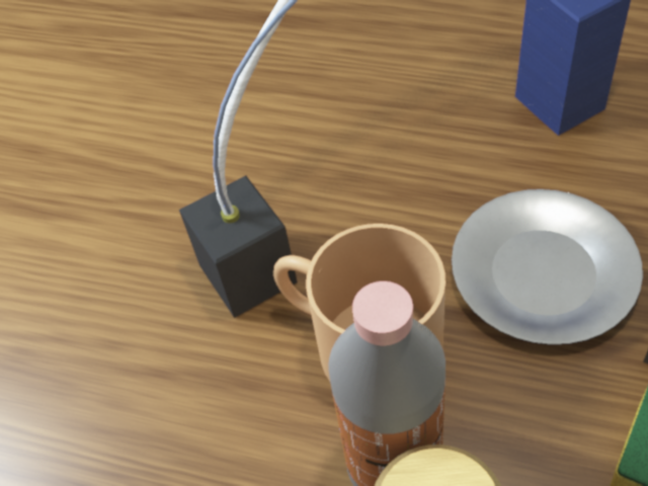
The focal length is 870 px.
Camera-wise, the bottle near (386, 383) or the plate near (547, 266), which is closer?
The bottle.
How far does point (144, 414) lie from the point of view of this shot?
About 63.3 cm.
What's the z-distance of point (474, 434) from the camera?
About 59.9 cm.
